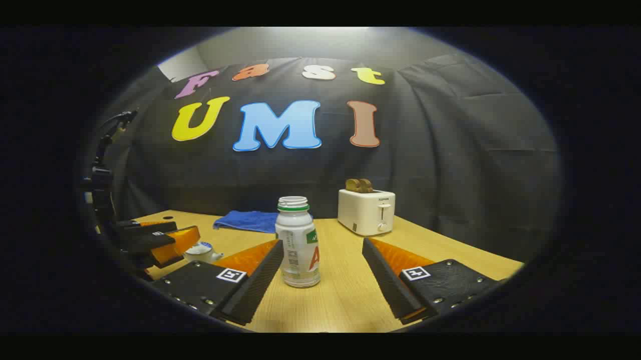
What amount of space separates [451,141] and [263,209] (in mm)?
877

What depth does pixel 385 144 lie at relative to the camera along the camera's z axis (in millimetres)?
660

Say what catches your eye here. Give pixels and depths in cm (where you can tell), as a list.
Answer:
- uncapped water bottle (298, 242)
- toaster (366, 210): 41.3 cm

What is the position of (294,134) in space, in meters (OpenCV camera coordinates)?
(-0.112, -0.230, 0.618)

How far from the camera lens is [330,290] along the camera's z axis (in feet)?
0.638

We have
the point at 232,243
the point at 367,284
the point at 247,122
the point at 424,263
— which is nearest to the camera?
the point at 424,263

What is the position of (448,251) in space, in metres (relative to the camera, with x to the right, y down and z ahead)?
(0.302, 0.183, 0.258)

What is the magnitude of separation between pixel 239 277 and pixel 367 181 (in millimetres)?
463

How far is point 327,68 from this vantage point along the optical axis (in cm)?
63.2

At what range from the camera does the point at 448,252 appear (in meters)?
0.254

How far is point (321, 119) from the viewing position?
0.626 meters

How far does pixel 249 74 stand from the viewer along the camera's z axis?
604mm

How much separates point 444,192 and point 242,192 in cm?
85.6

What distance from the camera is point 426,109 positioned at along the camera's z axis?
0.597m

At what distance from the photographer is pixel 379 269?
3.85 inches

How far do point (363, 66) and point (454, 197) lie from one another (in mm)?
898

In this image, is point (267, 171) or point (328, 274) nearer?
point (328, 274)

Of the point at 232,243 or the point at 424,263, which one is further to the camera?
the point at 232,243
